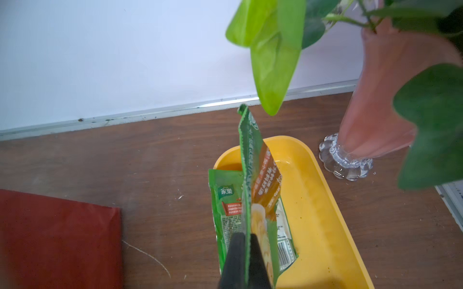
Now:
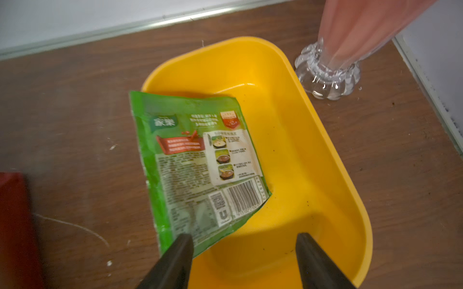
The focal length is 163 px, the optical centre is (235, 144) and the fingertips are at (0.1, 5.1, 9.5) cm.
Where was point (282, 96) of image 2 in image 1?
[309, 179]
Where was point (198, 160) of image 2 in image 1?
[247, 223]
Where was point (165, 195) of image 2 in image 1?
[227, 249]
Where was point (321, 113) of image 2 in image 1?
[340, 192]
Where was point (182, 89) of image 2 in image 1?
[236, 163]
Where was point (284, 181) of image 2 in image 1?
[309, 247]
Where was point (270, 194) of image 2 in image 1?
[297, 256]
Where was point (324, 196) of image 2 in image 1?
[342, 267]
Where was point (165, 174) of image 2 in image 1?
[226, 231]
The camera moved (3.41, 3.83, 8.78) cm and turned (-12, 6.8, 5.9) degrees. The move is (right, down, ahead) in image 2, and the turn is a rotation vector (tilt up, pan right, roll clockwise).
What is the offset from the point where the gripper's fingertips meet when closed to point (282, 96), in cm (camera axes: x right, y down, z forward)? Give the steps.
Same point in image 1: (309, 179)
Lens distortion: small, but non-square pixels can throw off triangulation
Estimated depth ≈ 20.6 cm
Right of the camera ≈ 6.0 cm
Down from the camera ≈ -5.7 cm
From the fingertips = (right, down, depth) - fingertips = (6.0, -5.7, 20.6) - (0.1, 5.1, 9.5) = (5.9, -10.8, 11.1) cm
Between the fingers? no
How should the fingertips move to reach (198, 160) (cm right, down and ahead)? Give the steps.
Same point in image 1: (247, 223)
Lens distortion: small
With the camera's turn undone = (247, 223) rotated by (12, -6.8, -5.9) degrees = (233, 183)
Parallax in x = 233 - 198 = 35 px
Pixels from centre = 233 - 235 = -2 px
Depth = (focal length × move right - pixels from centre × move ahead) / parallax = (163 × 3.41 - (-2) × 8.78) / 35 = (555.83 - (-17.56)) / 35 = 573.39 / 35 = 16.4 cm
Right of the camera = (x - centre x) × depth / focal length = (198 - 235) × 16.4 / 163 = -3.7 cm
Down from the camera = (y - centre y) × depth / focal length = (160 - 144) × 16.4 / 163 = 1.6 cm
From the fingertips = (right, down, depth) - fingertips = (-3.7, 1.6, 16.4) - (0.1, 5.1, 9.5) = (-3.8, -3.5, 6.9) cm
Between the fingers? no
